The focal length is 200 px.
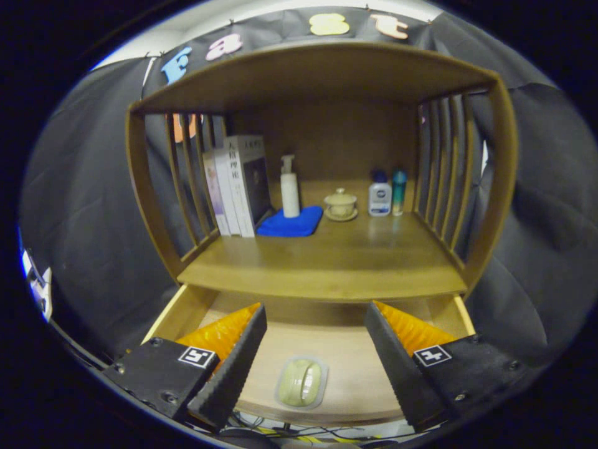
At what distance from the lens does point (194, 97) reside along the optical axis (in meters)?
0.255

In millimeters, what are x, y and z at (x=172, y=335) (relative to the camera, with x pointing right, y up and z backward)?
(-247, -235, -259)

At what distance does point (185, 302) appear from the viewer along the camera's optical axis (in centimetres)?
32.7

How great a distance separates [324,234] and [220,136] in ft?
1.408

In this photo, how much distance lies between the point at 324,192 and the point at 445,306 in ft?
1.464

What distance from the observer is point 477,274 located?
0.198m

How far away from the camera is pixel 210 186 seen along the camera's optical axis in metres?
0.443

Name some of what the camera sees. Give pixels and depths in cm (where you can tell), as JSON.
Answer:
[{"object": "blue cloth", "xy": [289, 222], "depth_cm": 50.2}, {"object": "clear wrapper", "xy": [303, 381]}, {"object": "white pump bottle", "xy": [289, 187], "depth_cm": 52.5}, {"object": "saucer", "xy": [342, 217], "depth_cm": 50.4}, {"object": "wooden drawer", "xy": [351, 350], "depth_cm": 26.6}]

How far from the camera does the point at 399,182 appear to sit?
467 millimetres

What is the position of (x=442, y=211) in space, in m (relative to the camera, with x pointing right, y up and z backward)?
(0.296, 0.032, -0.338)

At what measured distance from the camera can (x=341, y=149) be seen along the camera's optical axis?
491 millimetres

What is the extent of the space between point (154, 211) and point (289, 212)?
35.1cm

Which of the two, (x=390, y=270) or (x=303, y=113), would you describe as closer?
(x=390, y=270)

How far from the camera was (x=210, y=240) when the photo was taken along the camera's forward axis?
466mm

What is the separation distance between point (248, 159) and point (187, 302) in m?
0.383

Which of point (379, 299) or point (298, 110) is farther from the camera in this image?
point (298, 110)

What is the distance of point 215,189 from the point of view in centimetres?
44.4

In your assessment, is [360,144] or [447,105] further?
[360,144]
